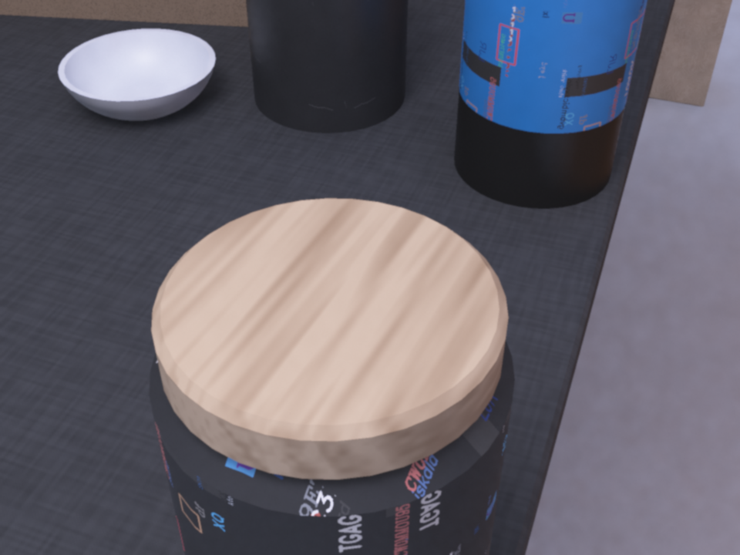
Which of these is closer to the viewer: the jar located at (332, 385) or the bowl located at (138, 72)?
(A) the jar
(B) the bowl
Answer:
A
please estimate depth for point (294, 536)
(A) 10.9 centimetres
(B) 29.1 centimetres
(C) 6.6 centimetres
(D) 17.8 centimetres
Answer:
D
Could you estimate how far point (315, 137) is from the camera?
(A) 87.8 centimetres
(B) 46.6 centimetres
(C) 24.8 centimetres
(D) 13.2 centimetres
Answer:
B
